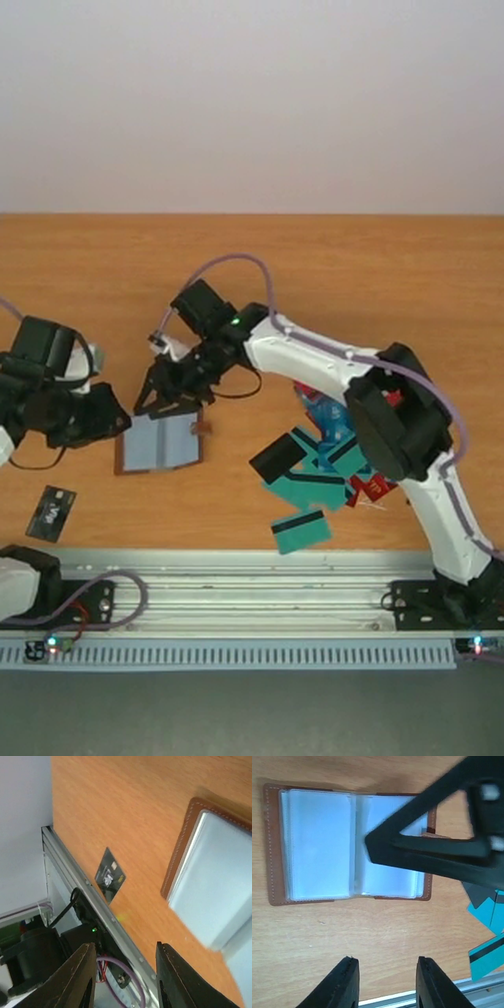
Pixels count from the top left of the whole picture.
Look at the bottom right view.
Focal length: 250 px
Input: How far must the arm move sideways so the gripper is aligned with the open brown leather-like card holder @ (321, 846)?
A: 6 cm to the right
B: 6 cm to the left
Output: B
Input: Robot self-check: advance 7.4 cm in gripper direction; still short of the open brown leather-like card holder @ (321, 846)?
A: No
B: Yes
Output: B
